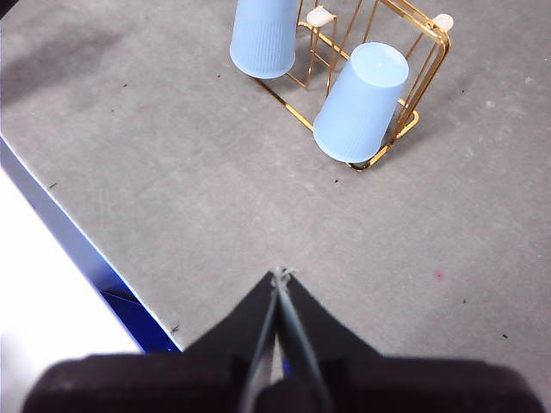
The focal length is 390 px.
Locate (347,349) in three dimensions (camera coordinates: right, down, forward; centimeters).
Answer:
(1.4, 3.1, 8.2)

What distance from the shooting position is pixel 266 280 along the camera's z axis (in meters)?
0.121

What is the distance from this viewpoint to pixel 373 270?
43.5cm

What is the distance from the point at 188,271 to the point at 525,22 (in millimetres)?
631

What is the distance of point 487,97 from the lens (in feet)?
1.781

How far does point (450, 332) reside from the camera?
16.34 inches

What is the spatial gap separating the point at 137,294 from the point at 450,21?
0.422m

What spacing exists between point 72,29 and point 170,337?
43.4 cm

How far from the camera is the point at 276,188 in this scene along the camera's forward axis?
46.5cm

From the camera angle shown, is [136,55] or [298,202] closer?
[298,202]

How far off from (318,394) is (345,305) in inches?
14.04

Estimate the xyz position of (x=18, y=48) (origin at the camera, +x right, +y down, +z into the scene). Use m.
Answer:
(-0.348, -0.207, 0.511)

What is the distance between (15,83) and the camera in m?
0.490

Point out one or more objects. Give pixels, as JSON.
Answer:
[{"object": "rack", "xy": [423, 64]}]

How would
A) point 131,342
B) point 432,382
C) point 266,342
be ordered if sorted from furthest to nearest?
point 131,342 > point 266,342 > point 432,382

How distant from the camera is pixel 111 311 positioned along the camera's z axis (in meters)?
0.399

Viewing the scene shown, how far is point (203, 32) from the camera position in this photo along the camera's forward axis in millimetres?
549

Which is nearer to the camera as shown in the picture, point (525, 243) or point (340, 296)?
point (340, 296)
